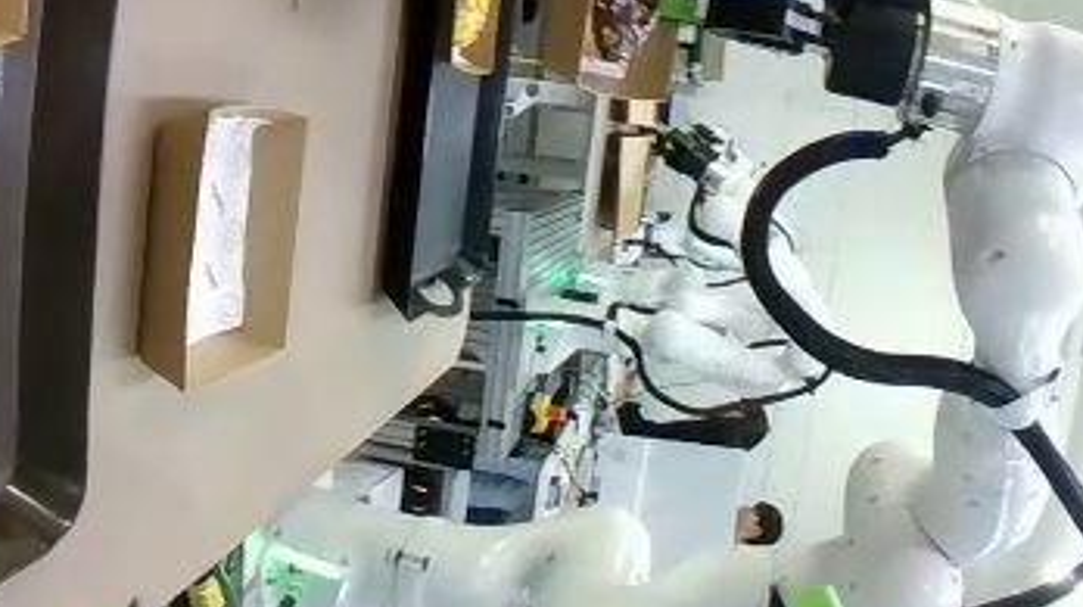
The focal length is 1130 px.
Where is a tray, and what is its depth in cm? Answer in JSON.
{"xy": [449, 110], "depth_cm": 102.0}
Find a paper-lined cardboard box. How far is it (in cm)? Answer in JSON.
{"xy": [247, 281], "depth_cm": 66.8}
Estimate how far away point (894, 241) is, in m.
4.55
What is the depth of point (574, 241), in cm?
297.0
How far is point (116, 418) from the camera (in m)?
0.55
